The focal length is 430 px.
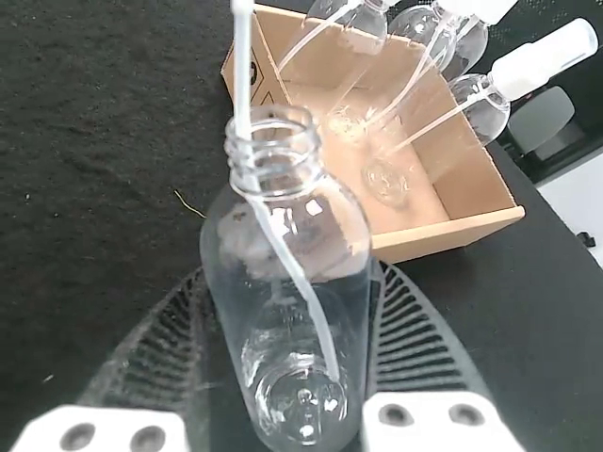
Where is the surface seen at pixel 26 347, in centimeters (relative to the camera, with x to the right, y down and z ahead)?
(-10.4, 4.9, 16.5)

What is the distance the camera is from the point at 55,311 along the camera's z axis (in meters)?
0.175

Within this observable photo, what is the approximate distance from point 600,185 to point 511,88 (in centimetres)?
144.2

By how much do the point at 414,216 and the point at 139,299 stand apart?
0.627 feet

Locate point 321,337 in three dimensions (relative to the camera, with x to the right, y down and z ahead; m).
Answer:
(0.007, 0.030, 0.112)

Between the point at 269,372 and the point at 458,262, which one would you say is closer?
the point at 269,372

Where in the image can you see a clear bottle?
(287, 311)

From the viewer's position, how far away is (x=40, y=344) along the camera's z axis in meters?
0.167

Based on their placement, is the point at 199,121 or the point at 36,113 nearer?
the point at 36,113

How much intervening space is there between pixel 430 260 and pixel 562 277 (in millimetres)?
145

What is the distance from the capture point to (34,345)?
6.55 inches

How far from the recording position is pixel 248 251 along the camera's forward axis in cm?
10.4

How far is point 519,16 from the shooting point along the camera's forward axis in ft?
1.576

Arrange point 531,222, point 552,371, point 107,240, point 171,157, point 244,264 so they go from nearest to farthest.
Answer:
point 244,264
point 107,240
point 171,157
point 552,371
point 531,222

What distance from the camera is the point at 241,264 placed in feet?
0.347

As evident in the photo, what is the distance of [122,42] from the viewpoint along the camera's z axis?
0.844 feet

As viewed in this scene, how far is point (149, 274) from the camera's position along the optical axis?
0.199 metres

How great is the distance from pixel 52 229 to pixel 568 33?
249 millimetres
